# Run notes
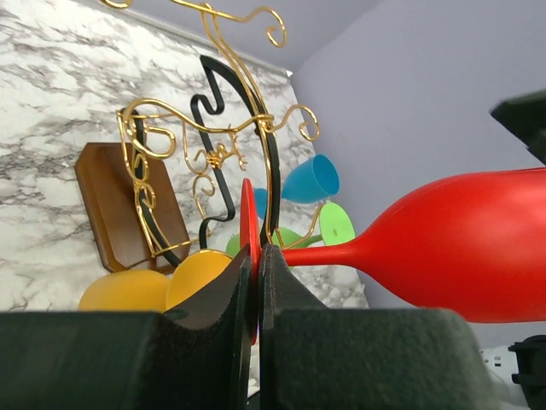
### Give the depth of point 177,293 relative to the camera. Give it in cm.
around 23.1 centimeters

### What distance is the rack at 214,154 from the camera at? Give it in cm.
around 37.2 centimeters

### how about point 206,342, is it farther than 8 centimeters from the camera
no

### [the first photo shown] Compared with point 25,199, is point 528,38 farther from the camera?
yes

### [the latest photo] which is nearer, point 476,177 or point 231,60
point 476,177

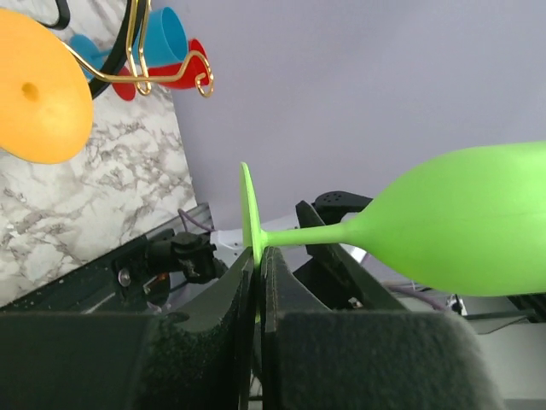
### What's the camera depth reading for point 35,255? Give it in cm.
around 42.2 centimeters

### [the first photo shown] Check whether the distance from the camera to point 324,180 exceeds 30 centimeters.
yes

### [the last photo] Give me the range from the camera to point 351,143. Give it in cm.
around 80.1 centimeters

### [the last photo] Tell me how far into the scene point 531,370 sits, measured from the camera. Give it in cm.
around 218.0 centimeters

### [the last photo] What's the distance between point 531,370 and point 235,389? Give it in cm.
around 288.9 centimeters

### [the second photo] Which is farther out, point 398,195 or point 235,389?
point 398,195

